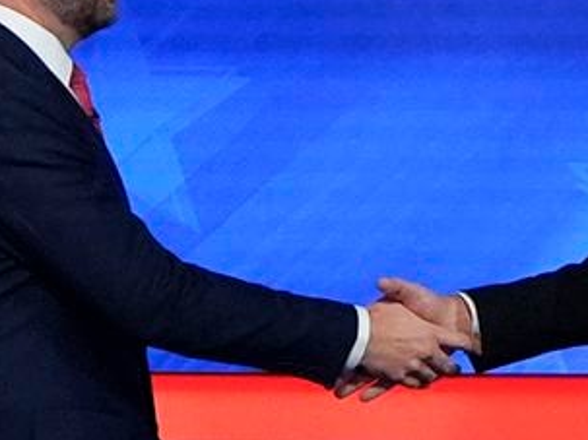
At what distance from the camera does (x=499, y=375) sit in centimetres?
1139

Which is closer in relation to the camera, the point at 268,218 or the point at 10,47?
the point at 10,47

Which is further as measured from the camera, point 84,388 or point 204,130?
point 204,130

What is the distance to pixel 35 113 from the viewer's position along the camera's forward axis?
5179 millimetres

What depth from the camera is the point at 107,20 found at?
18.1 feet

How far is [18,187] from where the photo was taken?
511 centimetres

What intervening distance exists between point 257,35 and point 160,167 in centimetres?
41

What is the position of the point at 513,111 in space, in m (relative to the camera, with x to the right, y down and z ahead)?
(0.54, -0.27, 11.65)

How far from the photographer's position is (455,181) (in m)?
11.7

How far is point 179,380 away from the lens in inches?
446

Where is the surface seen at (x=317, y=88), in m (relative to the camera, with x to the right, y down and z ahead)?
(0.06, -0.33, 11.75)

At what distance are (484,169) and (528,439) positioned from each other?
1.06 metres

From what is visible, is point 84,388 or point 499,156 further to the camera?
point 499,156

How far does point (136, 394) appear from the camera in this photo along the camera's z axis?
5.34 m

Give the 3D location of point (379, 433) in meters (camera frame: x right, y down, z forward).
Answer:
(0.20, 0.49, 10.84)

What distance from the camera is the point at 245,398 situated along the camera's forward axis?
1118cm

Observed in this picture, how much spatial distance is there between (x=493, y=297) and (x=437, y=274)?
5582mm

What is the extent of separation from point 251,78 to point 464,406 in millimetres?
1126

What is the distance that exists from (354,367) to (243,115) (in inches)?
239

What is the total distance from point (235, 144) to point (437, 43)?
575 mm

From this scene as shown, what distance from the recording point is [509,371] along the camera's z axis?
1142 cm
